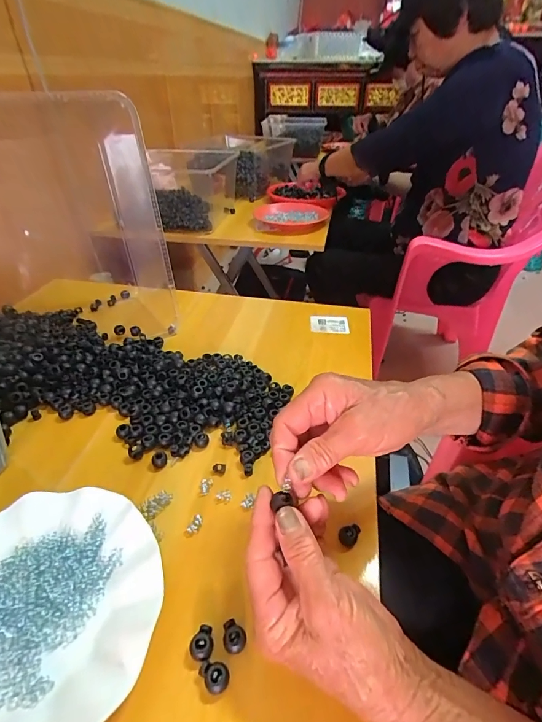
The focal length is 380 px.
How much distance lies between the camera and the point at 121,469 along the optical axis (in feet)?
1.235

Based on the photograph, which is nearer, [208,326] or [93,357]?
[93,357]

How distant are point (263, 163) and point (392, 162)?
20.86 inches

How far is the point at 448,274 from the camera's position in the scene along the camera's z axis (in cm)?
92.8

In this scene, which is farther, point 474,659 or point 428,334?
point 428,334

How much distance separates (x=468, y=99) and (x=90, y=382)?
3.041 ft

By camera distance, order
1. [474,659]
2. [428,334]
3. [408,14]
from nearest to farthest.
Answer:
[474,659]
[408,14]
[428,334]

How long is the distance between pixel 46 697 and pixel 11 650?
0.041 m

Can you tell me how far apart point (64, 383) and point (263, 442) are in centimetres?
25.4

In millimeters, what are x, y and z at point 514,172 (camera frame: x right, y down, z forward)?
(559, -432, 865)

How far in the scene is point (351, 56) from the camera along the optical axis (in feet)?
7.248

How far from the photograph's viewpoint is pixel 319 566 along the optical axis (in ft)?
0.758

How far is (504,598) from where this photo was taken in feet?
0.955

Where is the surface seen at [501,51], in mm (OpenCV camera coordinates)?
(473, -636, 775)

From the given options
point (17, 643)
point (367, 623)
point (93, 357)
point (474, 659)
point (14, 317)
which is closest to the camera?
point (367, 623)

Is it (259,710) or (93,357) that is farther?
(93,357)

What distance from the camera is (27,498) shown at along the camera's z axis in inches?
12.51

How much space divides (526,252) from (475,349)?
0.318m

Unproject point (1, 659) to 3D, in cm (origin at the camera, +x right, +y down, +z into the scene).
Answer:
(-17.6, 19.5, 24.6)

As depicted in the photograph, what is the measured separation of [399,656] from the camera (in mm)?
218

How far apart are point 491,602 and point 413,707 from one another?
0.498 feet

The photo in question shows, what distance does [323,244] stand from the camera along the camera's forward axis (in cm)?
89.0

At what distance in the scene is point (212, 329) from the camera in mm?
611
